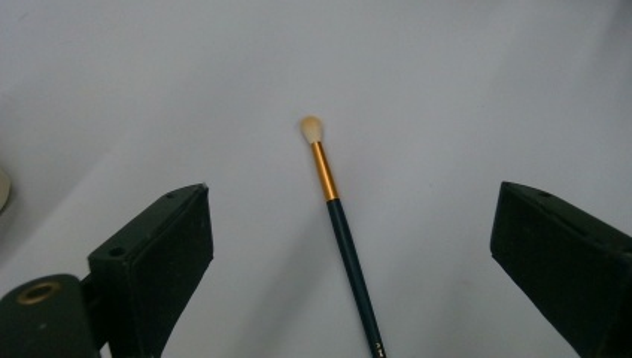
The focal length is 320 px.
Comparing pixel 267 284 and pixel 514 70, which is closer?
pixel 267 284

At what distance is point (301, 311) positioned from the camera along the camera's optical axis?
0.161 metres

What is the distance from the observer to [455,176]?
0.596 feet

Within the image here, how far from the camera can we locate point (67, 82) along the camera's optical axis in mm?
210

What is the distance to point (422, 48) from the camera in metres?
0.210

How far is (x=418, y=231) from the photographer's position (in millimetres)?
172

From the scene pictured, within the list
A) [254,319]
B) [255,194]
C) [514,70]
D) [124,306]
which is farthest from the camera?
[514,70]

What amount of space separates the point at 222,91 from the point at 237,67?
0.020 meters

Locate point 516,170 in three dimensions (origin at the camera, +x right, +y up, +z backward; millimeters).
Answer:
(113, 5, -181)

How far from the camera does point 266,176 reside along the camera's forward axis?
0.185 m

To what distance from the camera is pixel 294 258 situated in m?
0.170

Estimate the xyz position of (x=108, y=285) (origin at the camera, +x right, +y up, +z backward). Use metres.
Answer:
(-0.040, -0.020, -0.061)

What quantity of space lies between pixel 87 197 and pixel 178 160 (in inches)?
2.16

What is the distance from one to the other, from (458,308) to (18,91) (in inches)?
11.58

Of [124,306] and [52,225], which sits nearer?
[124,306]

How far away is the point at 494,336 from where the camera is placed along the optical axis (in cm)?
15.5

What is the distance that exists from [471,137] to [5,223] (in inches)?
10.63

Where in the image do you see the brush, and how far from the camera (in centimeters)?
[339, 224], 17.0 centimeters
